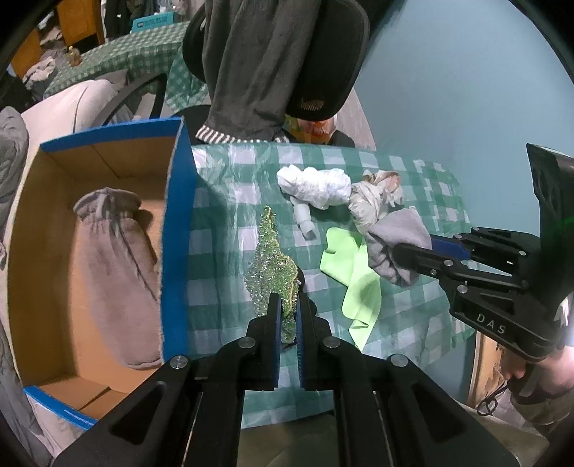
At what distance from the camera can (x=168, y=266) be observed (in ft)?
0.51

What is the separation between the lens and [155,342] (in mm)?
188

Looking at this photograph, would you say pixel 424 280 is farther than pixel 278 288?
Yes

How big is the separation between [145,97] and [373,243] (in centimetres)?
163.4

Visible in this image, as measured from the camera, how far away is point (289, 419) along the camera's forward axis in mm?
221

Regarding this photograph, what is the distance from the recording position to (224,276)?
9.78 inches

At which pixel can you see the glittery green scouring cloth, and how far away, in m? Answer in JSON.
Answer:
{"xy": [274, 266], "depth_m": 0.151}

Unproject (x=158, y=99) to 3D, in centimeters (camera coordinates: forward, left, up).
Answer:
(45.9, 36.9, 41.4)

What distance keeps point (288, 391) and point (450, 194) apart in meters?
0.48

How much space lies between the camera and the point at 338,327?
0.27 m

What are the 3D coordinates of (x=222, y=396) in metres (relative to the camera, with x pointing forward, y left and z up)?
(0.052, 0.019, -0.046)

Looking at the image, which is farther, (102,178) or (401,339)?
(401,339)

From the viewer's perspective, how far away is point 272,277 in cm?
15.2

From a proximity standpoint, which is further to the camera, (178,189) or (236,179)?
(236,179)

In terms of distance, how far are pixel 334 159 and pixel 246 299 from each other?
24.1 cm

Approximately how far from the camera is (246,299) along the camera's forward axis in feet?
0.82

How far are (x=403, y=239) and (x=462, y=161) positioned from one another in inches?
17.97

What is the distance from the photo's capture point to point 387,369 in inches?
2.50
